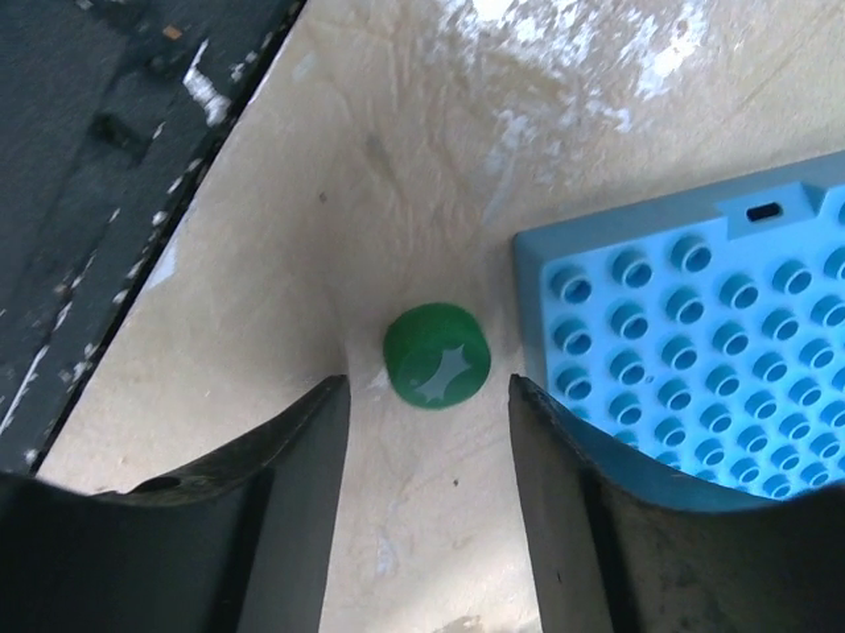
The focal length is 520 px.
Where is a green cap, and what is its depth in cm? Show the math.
Pixel: (436, 346)
Edges: (387, 371), (485, 339)
Apparent span = sqrt((485 - 387)^2 + (371 - 339)^2) = 103 px
Actual span: about 2.8 cm
Depth = focal length * actual span / apparent span = 520 * 2.8 / 103 = 14.1 cm
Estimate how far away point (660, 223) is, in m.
0.13
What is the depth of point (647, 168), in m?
0.13
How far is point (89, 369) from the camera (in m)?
0.13
